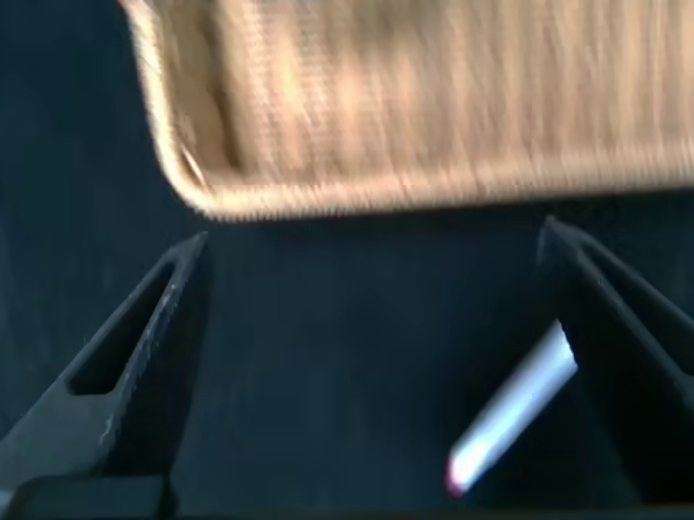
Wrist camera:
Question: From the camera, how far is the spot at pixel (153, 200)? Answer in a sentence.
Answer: The spot at pixel (153, 200) has a depth from the camera of 27.1 centimeters.

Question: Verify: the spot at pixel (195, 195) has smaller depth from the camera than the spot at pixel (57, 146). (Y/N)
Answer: Y

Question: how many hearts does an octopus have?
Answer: an octopus has three hearts.

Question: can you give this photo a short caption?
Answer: a gripper hovers over a dark surface with a woven tan basket and a white stick-shaped object.

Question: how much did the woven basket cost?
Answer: i can't tell its price from a photo.

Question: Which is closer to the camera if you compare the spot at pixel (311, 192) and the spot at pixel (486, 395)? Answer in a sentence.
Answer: In this photo, of the spot at pixel (311, 192) and the spot at pixel (486, 395), the one closer to the camera is the spot at pixel (311, 192).

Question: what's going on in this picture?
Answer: it's a blurry view between two black gripper fingers, showing part of a tan woven basket and a slim white object with a reddish tip on a dark surface.

